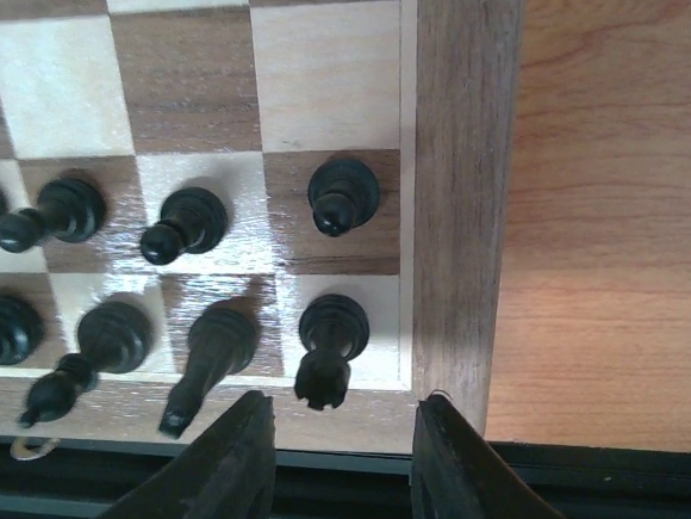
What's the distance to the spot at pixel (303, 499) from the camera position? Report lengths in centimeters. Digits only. 18.6
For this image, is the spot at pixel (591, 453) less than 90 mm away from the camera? no
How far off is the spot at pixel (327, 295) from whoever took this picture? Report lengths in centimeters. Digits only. 11.6
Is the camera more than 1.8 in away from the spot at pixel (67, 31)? yes
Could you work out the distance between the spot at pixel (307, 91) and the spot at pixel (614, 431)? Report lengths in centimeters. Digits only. 14.3
